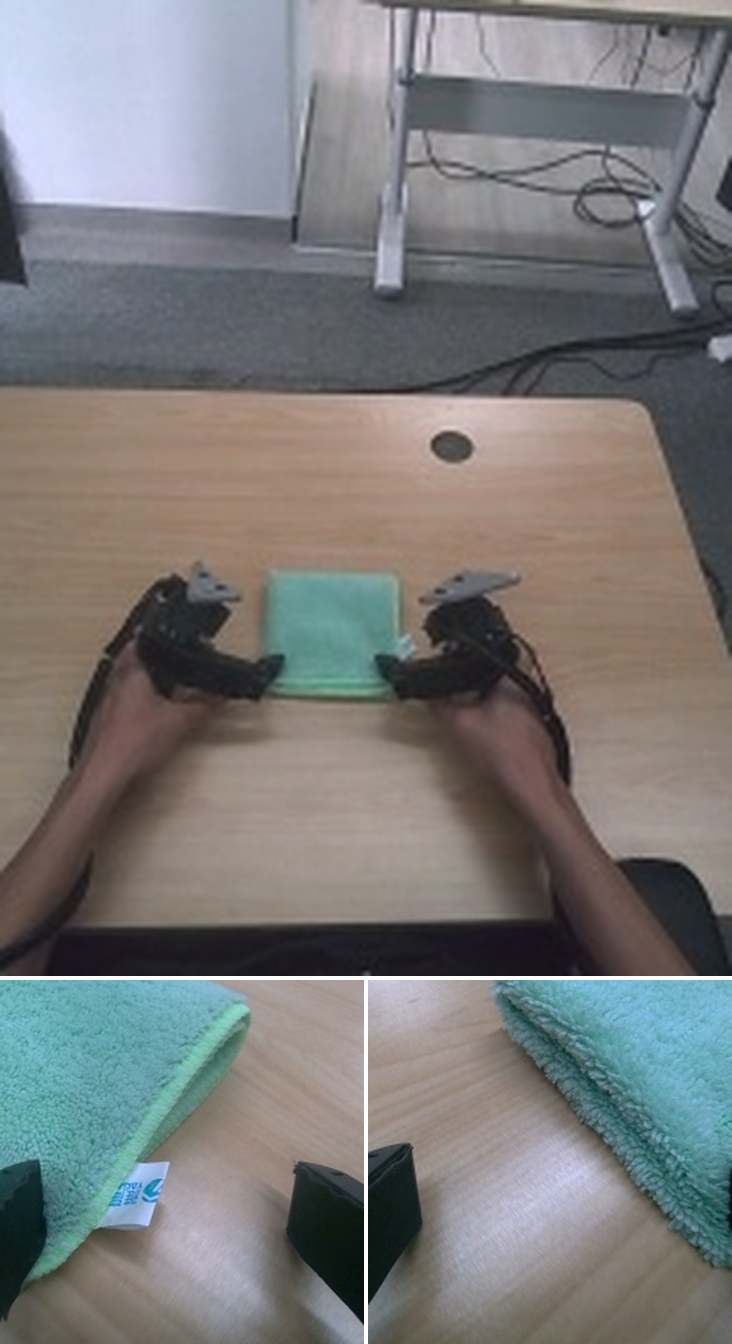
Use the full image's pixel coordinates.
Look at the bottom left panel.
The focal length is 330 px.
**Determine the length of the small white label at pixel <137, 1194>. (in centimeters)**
1.9 centimeters

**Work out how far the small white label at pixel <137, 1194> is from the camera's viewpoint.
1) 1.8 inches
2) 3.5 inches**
2

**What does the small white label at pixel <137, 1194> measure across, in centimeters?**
1.1 centimeters

